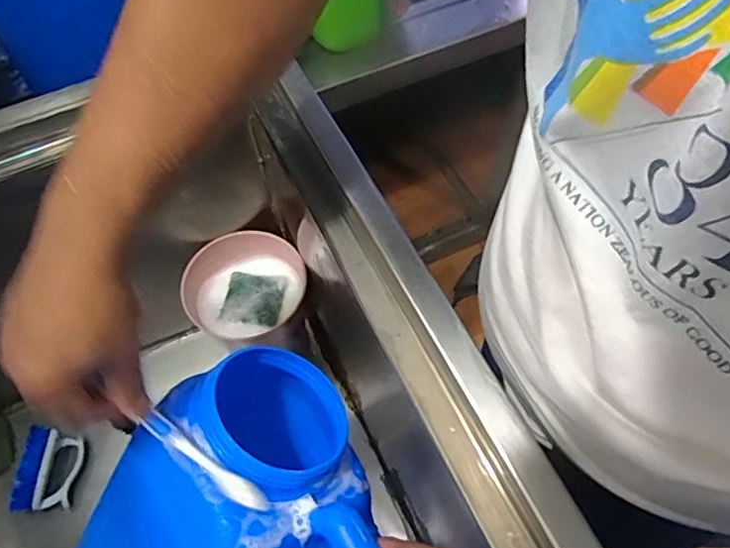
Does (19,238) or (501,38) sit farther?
(501,38)

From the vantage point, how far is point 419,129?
1656mm

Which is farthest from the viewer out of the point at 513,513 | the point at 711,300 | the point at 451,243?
the point at 451,243

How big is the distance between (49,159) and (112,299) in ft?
0.985

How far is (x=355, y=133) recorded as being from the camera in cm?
168.3

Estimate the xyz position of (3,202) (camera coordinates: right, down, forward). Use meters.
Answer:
(-0.350, -0.068, 0.558)

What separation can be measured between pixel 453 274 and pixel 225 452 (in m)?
1.138

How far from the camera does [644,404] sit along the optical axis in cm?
28.3

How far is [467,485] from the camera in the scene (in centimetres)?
38.5

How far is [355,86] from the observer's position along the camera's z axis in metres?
0.927

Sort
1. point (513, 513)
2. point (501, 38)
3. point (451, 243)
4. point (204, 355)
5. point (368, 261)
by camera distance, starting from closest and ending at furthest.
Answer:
1. point (513, 513)
2. point (368, 261)
3. point (204, 355)
4. point (501, 38)
5. point (451, 243)

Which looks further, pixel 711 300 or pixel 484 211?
pixel 484 211

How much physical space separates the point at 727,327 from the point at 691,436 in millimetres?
62

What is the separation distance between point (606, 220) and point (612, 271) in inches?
0.94

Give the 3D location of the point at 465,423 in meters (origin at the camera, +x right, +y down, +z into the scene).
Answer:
(0.072, 0.108, 0.406)

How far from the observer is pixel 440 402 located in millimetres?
412

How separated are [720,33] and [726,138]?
3.2 centimetres

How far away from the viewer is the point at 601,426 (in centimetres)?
30.3

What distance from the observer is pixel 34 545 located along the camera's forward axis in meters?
0.747

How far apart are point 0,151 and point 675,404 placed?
0.582 m

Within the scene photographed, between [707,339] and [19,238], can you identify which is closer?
[707,339]

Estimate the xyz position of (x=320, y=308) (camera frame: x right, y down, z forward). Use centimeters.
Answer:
(-6.9, 5.5, 89.1)

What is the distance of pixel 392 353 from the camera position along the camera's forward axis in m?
0.435
